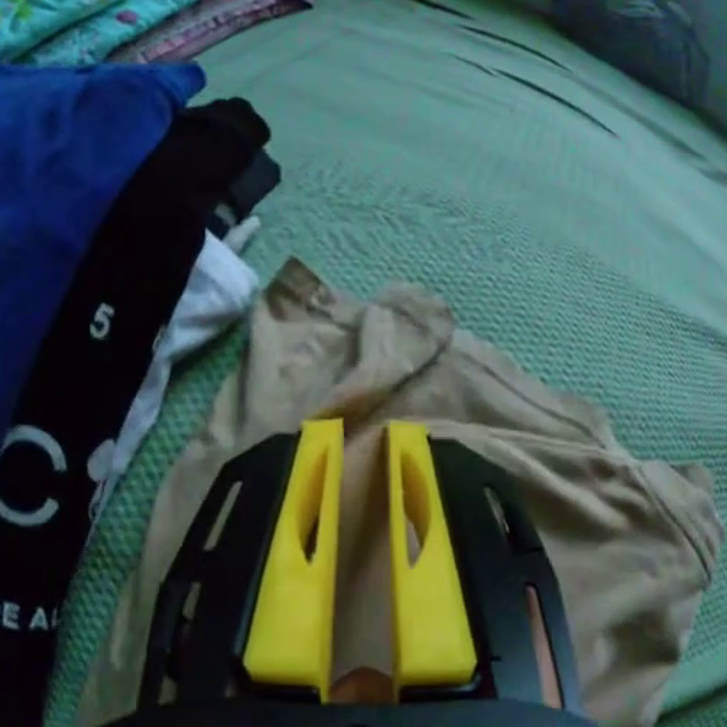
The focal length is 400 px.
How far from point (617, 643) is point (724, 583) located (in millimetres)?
139

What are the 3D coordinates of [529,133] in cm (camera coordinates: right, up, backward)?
(18.8, 27.6, -41.8)

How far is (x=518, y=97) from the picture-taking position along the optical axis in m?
0.48

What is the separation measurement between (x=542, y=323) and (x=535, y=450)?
10.8 centimetres

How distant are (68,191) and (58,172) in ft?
0.04

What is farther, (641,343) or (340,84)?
(340,84)

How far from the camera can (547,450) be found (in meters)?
0.20

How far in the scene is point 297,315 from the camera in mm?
227

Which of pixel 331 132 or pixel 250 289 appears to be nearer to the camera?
pixel 250 289

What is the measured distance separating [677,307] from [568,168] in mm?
189

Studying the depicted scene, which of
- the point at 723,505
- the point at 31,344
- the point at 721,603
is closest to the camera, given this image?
the point at 31,344

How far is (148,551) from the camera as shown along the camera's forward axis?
0.16 metres

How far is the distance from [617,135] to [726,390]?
1.413ft

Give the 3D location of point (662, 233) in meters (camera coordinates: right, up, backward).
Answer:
(0.327, 0.160, -0.371)

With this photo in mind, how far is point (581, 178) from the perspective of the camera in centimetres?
38.6

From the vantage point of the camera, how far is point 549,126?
0.44 meters

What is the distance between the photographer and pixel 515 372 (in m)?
0.23

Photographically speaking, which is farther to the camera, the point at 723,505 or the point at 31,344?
the point at 723,505

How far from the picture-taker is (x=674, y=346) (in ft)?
0.94

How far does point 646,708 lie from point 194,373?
1.044ft

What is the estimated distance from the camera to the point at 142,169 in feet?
0.46

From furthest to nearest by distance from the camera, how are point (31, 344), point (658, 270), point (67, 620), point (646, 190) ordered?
point (646, 190)
point (658, 270)
point (67, 620)
point (31, 344)

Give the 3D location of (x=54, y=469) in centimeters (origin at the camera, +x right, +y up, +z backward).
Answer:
(-12.6, -3.7, -13.2)
